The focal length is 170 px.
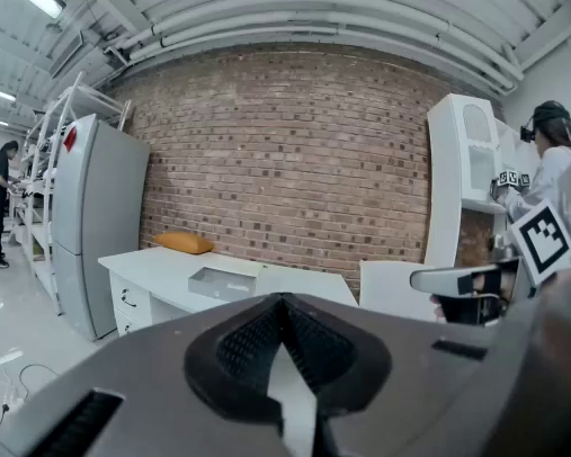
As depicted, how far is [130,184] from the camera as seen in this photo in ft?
3.15

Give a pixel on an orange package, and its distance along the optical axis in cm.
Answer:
[184, 242], 98.2 cm

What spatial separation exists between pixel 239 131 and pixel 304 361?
4.182 feet

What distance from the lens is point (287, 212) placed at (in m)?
1.07

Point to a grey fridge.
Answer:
(99, 227)

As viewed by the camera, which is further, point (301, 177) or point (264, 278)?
point (301, 177)

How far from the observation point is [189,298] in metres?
0.55

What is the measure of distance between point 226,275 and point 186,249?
48.5 centimetres

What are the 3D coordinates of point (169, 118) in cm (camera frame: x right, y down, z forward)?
(-100.3, -93.8, 110.0)

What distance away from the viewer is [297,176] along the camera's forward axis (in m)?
1.04

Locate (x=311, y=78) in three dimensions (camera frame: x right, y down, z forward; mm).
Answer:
(207, -1090, 963)

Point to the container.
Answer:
(222, 281)

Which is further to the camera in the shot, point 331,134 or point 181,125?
point 181,125

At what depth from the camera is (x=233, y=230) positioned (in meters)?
1.12

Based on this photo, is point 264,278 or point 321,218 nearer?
point 264,278

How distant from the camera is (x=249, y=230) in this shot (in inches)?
43.53

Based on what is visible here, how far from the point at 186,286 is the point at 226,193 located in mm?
681

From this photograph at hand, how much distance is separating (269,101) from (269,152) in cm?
39.9

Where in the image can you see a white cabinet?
(461, 184)

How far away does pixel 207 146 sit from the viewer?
3.561 feet

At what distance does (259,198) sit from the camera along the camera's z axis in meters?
1.08
